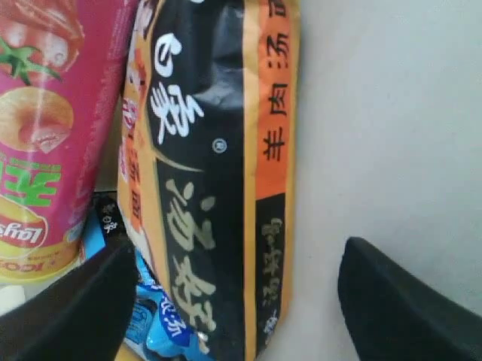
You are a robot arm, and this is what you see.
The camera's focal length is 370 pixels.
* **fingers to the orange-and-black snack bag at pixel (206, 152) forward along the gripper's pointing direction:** 0.014 m.
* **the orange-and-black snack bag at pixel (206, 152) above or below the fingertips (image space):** Above.
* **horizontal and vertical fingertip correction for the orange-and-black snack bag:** 0.010 m to the left, 0.033 m up.
